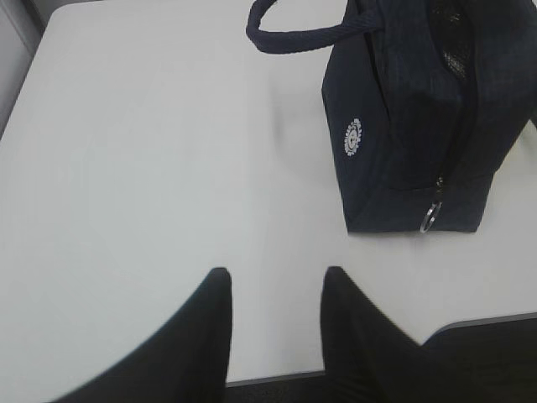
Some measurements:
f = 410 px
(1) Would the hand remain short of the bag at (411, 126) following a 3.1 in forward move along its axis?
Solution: Yep.
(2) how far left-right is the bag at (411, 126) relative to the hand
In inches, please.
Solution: The off-center distance of the bag at (411, 126) from the gripper centerline is 3.8 in right.
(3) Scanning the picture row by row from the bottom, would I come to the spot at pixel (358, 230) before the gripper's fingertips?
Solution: Nope.
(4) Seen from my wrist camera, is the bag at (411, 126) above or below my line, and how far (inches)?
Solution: The gripper's vertical error to the bag at (411, 126), expressed in its own frame, is 0.4 in up.
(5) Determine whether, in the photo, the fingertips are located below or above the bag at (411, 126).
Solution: The fingertips appear below the bag at (411, 126) in the photo.
